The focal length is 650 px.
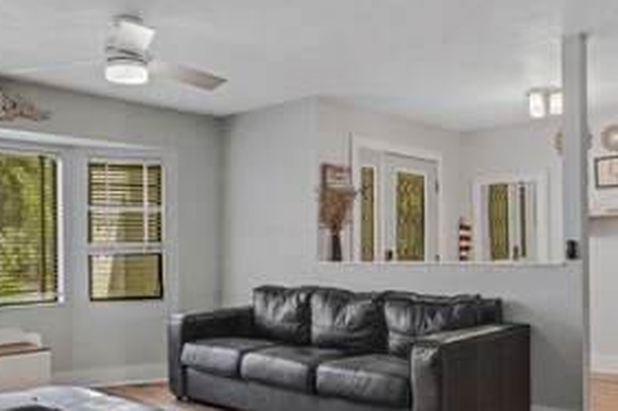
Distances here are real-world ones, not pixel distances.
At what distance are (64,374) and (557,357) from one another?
384 centimetres

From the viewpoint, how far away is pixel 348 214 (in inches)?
223

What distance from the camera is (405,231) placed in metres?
6.73

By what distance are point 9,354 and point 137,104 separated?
2311 mm

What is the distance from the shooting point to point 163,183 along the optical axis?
592cm

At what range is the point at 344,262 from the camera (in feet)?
17.7

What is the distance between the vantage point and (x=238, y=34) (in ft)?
12.9

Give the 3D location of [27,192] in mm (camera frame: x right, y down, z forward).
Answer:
(-2338, -100, 5348)

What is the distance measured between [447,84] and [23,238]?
366 cm

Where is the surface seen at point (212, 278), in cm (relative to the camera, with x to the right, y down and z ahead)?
(-93, 70, 616)

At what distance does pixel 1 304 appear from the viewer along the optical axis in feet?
16.6

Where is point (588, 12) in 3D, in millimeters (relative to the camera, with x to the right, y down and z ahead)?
(1499, -1032, 3668)

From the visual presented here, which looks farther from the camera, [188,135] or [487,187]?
[487,187]

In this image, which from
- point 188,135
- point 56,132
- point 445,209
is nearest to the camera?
point 56,132

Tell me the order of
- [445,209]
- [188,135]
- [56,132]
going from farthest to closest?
[445,209], [188,135], [56,132]

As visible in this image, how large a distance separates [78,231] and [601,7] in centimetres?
422

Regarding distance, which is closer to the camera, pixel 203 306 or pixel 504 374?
pixel 504 374

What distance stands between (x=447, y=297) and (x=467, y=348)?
78 cm

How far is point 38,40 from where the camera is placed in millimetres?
3947

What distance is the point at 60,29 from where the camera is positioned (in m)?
3.75

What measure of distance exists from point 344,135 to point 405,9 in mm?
2318

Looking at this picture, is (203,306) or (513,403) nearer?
(513,403)

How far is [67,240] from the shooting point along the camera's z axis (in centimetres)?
551
